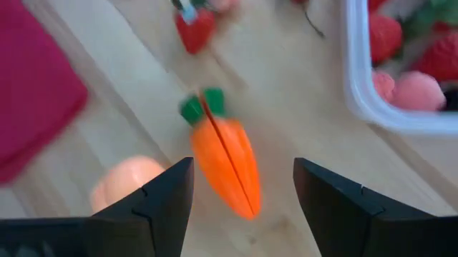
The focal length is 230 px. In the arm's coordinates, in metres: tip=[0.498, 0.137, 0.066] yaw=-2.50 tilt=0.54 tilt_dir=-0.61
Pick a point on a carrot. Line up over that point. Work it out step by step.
Carrot: at (225, 160)
Spot straight below the gripper: (259, 167)
Offset right in the picture ≈ -0.023 m
Offset up in the picture ≈ 0.005 m
Picture right, in the arm's axes = (cos(yaw), sin(yaw)) = (cos(-2.50), sin(-2.50)) = (-0.801, -0.598)
Picture up, in the arm's axes = (-sin(yaw), cos(yaw)) = (0.598, -0.801)
Move = offset right × picture right + offset up × picture up = -0.023 × (-0.801, -0.598) + 0.005 × (0.598, -0.801) = (0.021, 0.010) m
Goal = tip + move = (0.498, 0.137) + (0.021, 0.010) = (0.519, 0.147) m
Length of the move = √(0.021² + 0.010²) = 0.023 m
Already lined up (within 0.02 m)? 0.023 ≥ 0.02, so no
